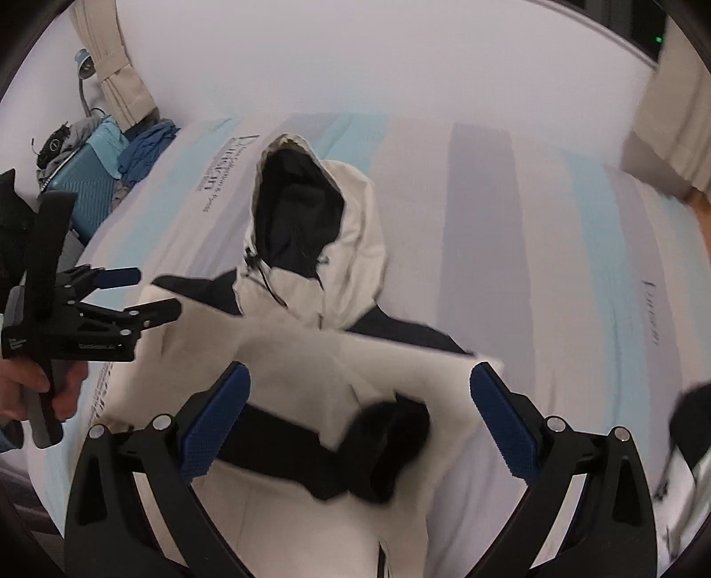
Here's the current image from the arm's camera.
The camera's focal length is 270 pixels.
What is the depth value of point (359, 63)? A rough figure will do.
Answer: 52cm
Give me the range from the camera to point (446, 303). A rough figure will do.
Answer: 37cm
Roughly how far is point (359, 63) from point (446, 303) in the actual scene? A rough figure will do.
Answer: 62cm
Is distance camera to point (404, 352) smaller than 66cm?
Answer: Yep
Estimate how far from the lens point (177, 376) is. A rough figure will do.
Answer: 27cm
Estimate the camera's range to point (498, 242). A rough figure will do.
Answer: 41cm
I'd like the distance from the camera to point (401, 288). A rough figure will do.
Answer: 39cm
